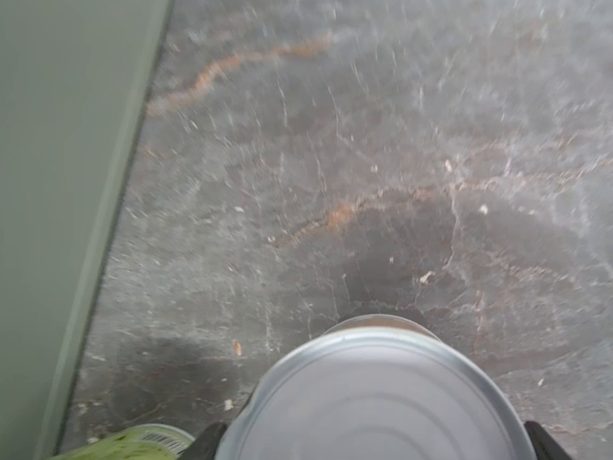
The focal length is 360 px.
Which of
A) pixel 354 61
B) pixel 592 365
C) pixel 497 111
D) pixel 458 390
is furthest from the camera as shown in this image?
pixel 354 61

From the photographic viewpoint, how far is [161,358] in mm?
195

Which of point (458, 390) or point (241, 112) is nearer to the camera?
point (458, 390)

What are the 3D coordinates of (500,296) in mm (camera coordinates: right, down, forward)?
(100, 32, 168)

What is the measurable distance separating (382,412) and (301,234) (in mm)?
125

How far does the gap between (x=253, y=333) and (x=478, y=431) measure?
0.132m

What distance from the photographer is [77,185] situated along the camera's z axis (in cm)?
19.5

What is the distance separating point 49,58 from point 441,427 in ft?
0.653

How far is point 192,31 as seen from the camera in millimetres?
241

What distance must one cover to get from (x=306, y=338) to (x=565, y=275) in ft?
0.448

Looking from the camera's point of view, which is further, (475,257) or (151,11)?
(151,11)

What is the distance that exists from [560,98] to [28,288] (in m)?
0.277

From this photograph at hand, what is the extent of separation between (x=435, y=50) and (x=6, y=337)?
0.801ft

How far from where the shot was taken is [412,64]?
20.9cm

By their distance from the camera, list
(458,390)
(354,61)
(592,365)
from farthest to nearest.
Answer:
(354,61) → (592,365) → (458,390)

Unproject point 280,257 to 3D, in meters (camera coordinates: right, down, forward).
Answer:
(-0.012, 0.014, 0.196)

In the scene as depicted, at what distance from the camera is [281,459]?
8.2 centimetres

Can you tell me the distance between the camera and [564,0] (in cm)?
20.1

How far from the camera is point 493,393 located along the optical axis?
74 millimetres

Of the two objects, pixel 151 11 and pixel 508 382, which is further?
pixel 151 11

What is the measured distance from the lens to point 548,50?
0.642ft

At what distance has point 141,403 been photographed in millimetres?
191

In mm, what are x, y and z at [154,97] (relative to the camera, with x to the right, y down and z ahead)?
(-85, -72, 234)
